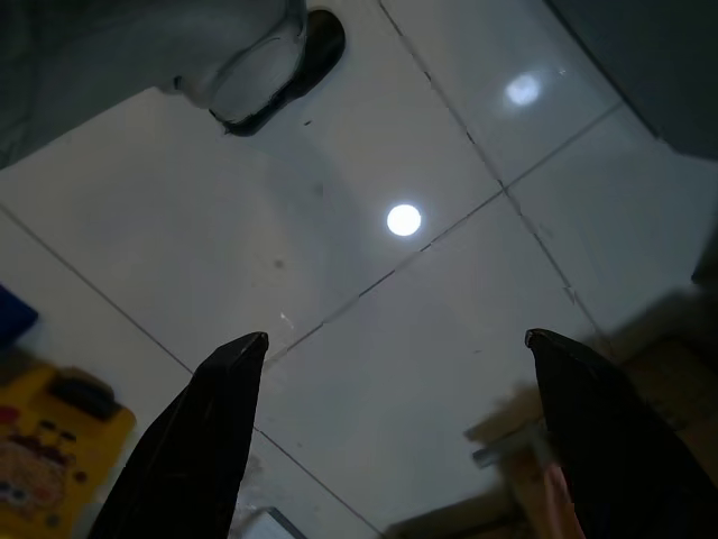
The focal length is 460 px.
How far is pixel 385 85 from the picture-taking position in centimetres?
58.4

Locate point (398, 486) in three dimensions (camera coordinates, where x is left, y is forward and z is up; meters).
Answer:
(-0.071, 0.812, -0.400)

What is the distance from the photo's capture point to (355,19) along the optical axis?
557 mm

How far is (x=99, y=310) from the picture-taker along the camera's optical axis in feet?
2.236

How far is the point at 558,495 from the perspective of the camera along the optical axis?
26.01 inches

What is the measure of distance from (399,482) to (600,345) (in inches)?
16.34

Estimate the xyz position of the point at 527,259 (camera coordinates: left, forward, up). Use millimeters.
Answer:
(-247, 667, 5)

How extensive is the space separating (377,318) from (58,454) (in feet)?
1.836

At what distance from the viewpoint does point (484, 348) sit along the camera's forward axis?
0.714 m

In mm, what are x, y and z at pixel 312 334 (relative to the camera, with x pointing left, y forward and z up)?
(72, 702, -109)

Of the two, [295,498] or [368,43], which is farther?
[295,498]

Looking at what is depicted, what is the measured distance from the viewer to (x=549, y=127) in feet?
1.996

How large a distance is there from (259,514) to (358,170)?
0.653 m

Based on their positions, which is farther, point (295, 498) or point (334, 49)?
point (295, 498)

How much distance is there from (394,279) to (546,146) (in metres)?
0.278

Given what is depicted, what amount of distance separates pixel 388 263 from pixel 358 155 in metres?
0.160

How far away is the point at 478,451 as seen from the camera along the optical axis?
2.604 feet

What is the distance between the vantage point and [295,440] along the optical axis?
782mm

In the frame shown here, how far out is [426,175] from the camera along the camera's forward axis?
62.4 centimetres

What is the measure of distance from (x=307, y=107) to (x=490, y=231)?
305 mm

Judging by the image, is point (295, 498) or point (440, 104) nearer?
point (440, 104)
